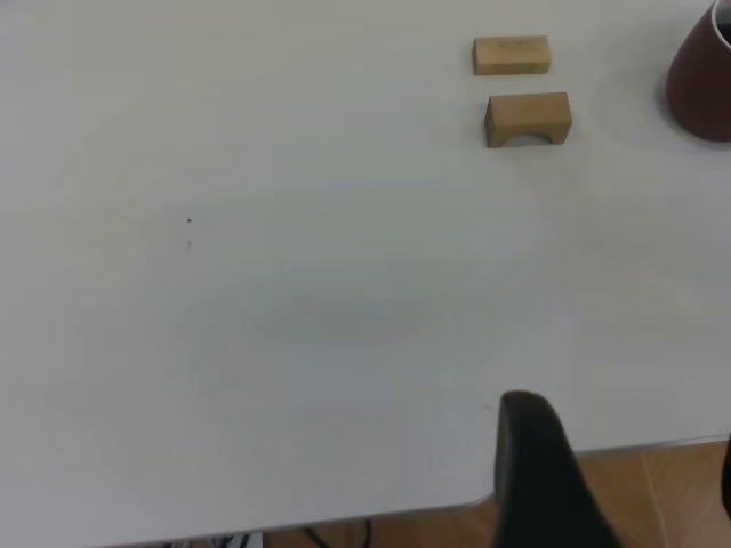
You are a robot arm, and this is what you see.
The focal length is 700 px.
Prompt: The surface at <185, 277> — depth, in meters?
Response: 0.496 meters, roughly.

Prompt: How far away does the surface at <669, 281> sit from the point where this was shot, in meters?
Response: About 0.495 meters.

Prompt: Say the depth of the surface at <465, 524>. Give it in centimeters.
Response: Roughly 122.9 centimeters from the viewpoint.

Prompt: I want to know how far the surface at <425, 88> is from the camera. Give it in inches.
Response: Somewhere near 22.5 inches.

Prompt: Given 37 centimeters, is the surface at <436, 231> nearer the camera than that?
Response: no

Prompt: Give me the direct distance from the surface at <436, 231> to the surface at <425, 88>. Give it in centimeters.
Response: It comes to 13.5 centimeters.

